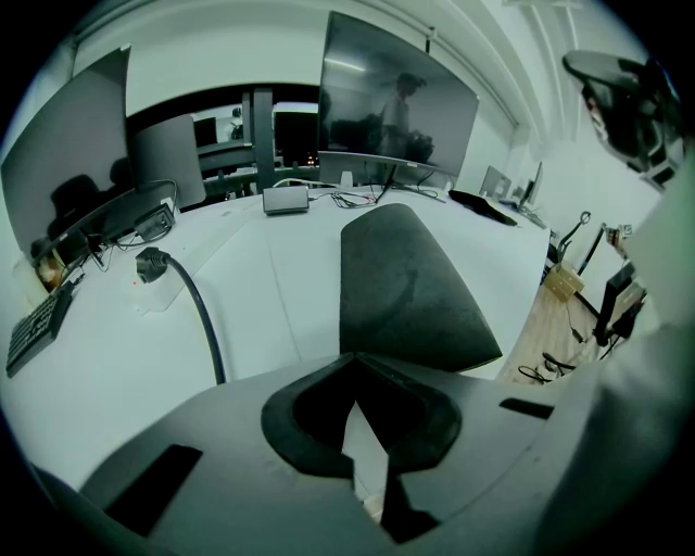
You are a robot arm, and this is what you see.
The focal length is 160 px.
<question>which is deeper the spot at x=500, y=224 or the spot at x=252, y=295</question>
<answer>the spot at x=500, y=224</answer>
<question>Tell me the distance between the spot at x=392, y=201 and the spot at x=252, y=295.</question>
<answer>approx. 0.425 m</answer>
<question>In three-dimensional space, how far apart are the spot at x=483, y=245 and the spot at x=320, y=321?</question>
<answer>approx. 0.353 m</answer>
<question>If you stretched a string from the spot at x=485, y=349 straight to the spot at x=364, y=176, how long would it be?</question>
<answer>approx. 0.584 m</answer>
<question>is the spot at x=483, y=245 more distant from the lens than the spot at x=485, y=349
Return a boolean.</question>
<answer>true</answer>
